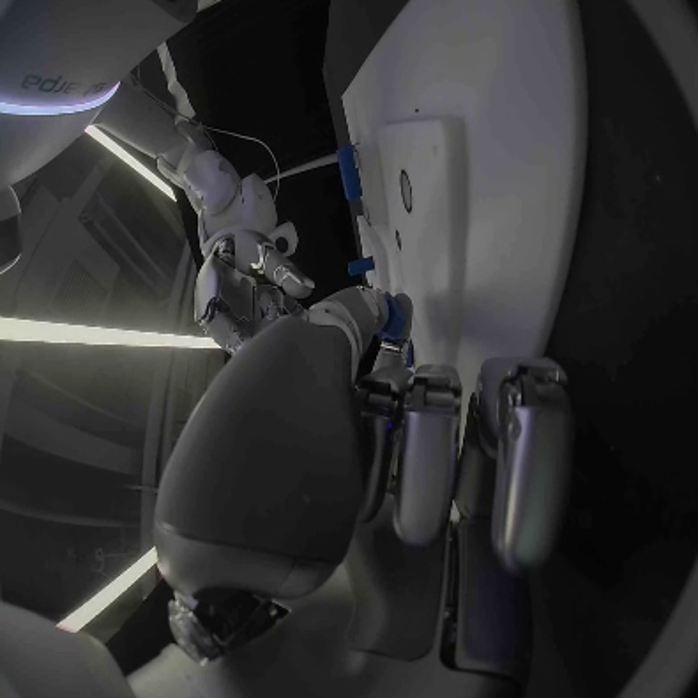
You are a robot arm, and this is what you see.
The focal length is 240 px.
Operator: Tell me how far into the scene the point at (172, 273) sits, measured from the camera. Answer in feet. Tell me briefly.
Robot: The range from the camera to the point at (172, 273) is 6.9 ft.
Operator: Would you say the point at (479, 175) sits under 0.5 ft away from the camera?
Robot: Yes.
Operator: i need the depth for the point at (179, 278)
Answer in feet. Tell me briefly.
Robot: The point at (179, 278) lies at roughly 6.7 ft from the camera.
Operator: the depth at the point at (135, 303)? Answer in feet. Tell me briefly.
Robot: The range from the camera to the point at (135, 303) is 5.4 ft.
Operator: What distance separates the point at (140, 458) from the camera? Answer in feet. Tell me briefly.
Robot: In this image, the depth of the point at (140, 458) is roughly 5.0 ft.
